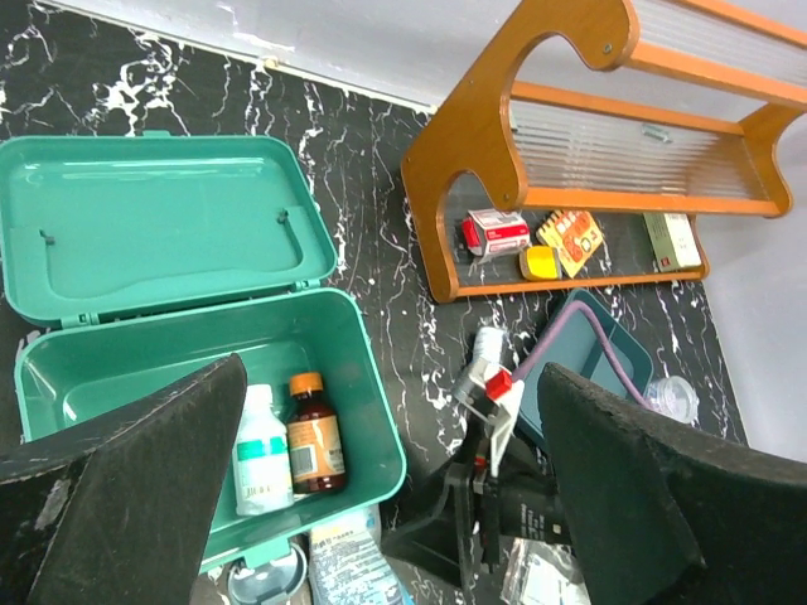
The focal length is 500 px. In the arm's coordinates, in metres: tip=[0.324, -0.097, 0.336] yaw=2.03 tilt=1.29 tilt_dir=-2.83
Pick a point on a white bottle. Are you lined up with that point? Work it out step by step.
White bottle: at (261, 469)
Where the gripper would land, going straight down: (221, 456)
Error right in the picture ≈ 0.024 m
Error up in the picture ≈ -0.013 m
Picture right, in the arm's axes = (cos(yaw), sin(yaw)) = (cos(2.03), sin(2.03)) = (-0.443, 0.896)
Picture up, in the arm's axes = (-sin(yaw), cos(yaw)) = (-0.896, -0.443)
Move = error right * picture right + error up * picture up = 0.024 * (-0.443, 0.896) + (-0.013) * (-0.896, -0.443) = (0.001, 0.027) m
Goal = tip + move = (0.324, -0.097) + (0.001, 0.027) = (0.325, -0.070) m
Length of the move = sqrt(0.001^2 + 0.027^2) = 0.027 m
Lined up (within 0.02 m)? 0.027 >= 0.02, so no
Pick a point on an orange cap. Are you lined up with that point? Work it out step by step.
Orange cap: at (304, 383)
Where the gripper would land, going straight down: (221, 456)
Error right in the picture ≈ 0.055 m
Error up in the picture ≈ 0.060 m
Picture right, in the arm's axes = (cos(yaw), sin(yaw)) = (cos(2.03), sin(2.03)) = (-0.443, 0.896)
Picture up, in the arm's axes = (-sin(yaw), cos(yaw)) = (-0.896, -0.443)
Move = error right * picture right + error up * picture up = 0.055 * (-0.443, 0.896) + 0.060 * (-0.896, -0.443) = (-0.078, 0.023) m
Goal = tip + move = (0.324, -0.097) + (-0.078, 0.023) = (0.246, -0.074) m
Length of the move = sqrt((-0.078)^2 + 0.023^2) = 0.081 m
Lined up (within 0.02 m)? 0.081 >= 0.02, so no
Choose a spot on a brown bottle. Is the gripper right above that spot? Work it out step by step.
Brown bottle: at (315, 444)
Where the gripper would land, going straight down: (221, 456)
Error right in the picture ≈ 0.066 m
Error up in the picture ≈ 0.009 m
Picture right, in the arm's axes = (cos(yaw), sin(yaw)) = (cos(2.03), sin(2.03)) = (-0.443, 0.896)
Picture up, in the arm's axes = (-sin(yaw), cos(yaw)) = (-0.896, -0.443)
Move = error right * picture right + error up * picture up = 0.066 * (-0.443, 0.896) + 0.009 * (-0.896, -0.443) = (-0.037, 0.055) m
Goal = tip + move = (0.324, -0.097) + (-0.037, 0.055) = (0.287, -0.042) m
Length of the move = sqrt((-0.037)^2 + 0.055^2) = 0.066 m
Lined up (within 0.02 m)? 0.066 >= 0.02, so no
